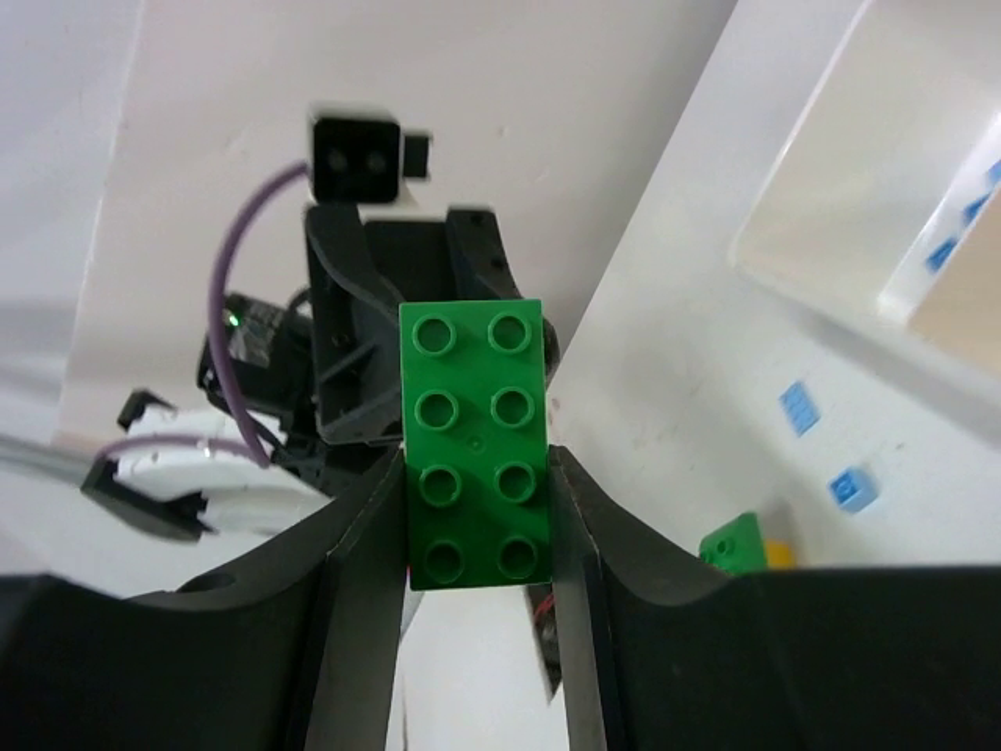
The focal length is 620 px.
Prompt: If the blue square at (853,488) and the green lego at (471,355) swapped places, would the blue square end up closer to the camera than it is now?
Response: yes

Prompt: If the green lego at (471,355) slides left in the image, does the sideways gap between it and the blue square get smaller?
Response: no

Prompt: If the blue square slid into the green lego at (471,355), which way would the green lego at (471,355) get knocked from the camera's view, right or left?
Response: left

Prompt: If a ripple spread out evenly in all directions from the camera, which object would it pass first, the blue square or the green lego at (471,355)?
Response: the green lego

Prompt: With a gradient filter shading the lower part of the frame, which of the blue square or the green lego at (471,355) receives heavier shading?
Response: the blue square

